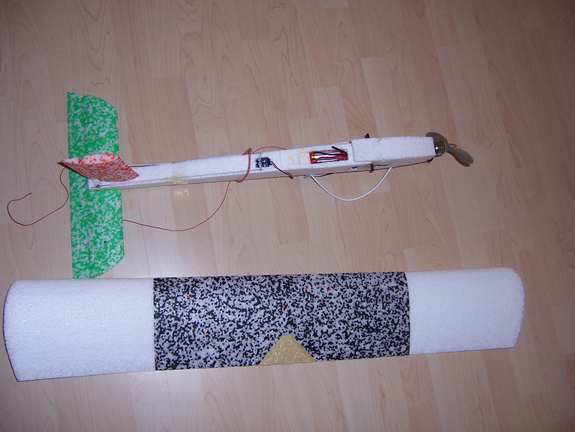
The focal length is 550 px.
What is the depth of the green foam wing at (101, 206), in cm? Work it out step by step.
Edges: (90, 95), (97, 276)
Real size ≈ 33.4 cm
Size in pixels = √((97 - 90)² + (276 - 95)²) = 181 px
Distance from the camera = focal length · real size / size in pixels = 550 · 33.4 / 181 = 101.5 cm
